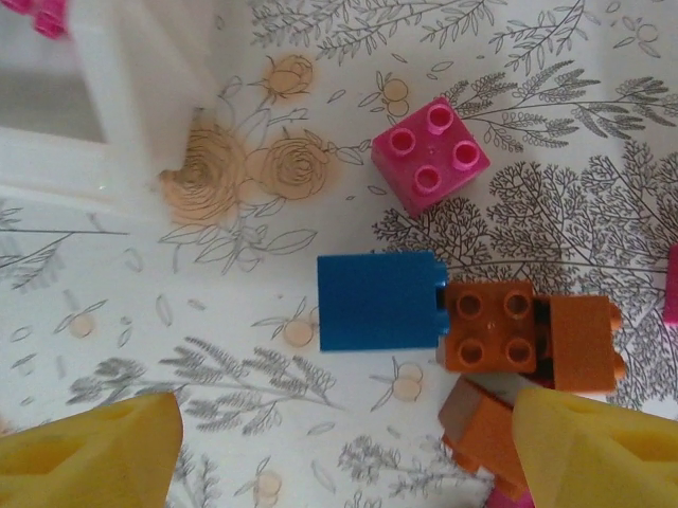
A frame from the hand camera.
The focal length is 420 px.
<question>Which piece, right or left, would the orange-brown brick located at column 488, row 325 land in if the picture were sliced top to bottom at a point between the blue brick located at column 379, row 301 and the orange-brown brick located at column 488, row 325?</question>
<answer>Right</answer>
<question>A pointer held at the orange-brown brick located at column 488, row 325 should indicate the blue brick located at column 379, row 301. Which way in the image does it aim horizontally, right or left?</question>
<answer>Left</answer>
